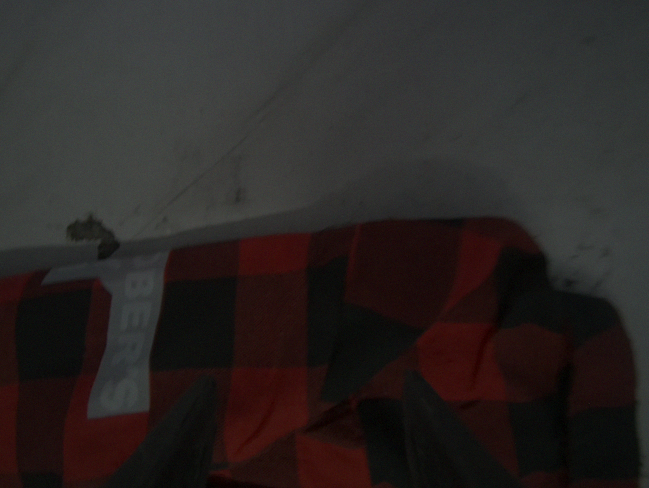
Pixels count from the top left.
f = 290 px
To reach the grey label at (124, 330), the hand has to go left.
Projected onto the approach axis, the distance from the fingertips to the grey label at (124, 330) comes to 1.7 inches.
